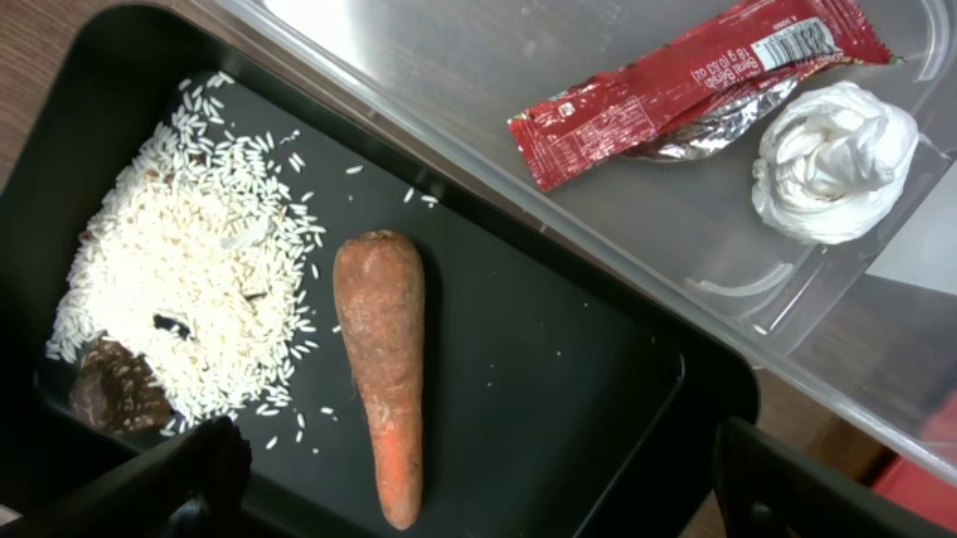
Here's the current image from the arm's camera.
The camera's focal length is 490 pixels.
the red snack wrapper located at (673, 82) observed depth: 0.175 meters.
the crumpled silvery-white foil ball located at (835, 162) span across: 0.049 meters.
